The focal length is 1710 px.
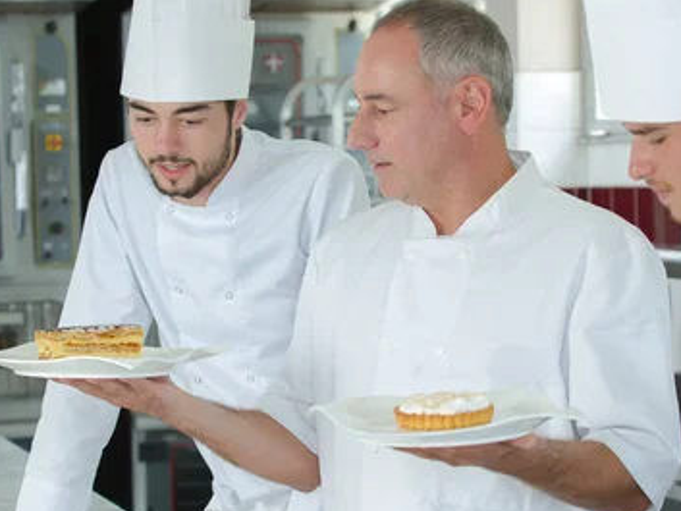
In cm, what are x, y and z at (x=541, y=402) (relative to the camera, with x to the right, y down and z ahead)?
(22, 16, 183)

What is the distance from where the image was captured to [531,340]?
2034 mm

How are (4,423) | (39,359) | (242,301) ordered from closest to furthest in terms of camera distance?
(39,359) → (242,301) → (4,423)

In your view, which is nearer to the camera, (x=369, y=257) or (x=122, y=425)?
(x=369, y=257)

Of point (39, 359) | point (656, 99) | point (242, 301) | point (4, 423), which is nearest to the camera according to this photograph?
point (656, 99)

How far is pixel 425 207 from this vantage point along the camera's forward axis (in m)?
2.17

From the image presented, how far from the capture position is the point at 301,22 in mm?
5388

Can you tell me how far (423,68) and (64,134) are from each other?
3360mm

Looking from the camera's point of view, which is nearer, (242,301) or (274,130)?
(242,301)

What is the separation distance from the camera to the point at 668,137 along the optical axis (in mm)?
1649

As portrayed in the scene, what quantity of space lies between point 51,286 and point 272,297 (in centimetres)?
283

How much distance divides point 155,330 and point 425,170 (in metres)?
3.25

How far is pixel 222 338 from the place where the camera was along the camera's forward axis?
260 centimetres

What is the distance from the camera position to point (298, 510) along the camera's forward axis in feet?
7.58

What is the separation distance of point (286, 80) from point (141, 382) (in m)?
3.41

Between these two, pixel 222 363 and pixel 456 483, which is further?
pixel 222 363

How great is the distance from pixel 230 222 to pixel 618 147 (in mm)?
2681

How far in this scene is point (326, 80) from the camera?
16.6 ft

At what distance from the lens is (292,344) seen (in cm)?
234

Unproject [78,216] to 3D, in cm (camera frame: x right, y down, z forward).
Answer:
(-82, -12, 535)

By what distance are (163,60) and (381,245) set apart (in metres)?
0.50

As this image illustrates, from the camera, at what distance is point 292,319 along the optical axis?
260cm

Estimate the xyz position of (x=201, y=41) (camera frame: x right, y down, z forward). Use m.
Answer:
(-0.21, -0.32, 2.54)
